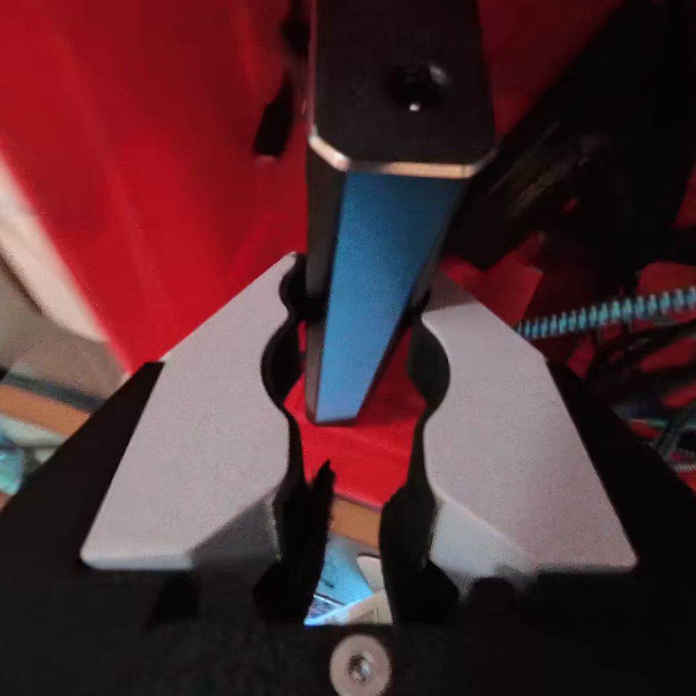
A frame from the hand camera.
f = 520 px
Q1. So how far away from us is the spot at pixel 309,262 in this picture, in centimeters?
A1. 9.6 cm, roughly.

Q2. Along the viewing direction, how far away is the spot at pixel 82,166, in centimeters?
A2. Roughly 13.7 cm.

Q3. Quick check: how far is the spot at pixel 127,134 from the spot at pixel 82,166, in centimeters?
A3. Close to 1.8 cm.

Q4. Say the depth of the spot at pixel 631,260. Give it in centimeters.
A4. Depth: 17.6 cm.

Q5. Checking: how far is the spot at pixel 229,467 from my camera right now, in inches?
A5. Roughly 3.0 in.

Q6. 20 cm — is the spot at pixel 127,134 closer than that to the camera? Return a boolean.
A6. true

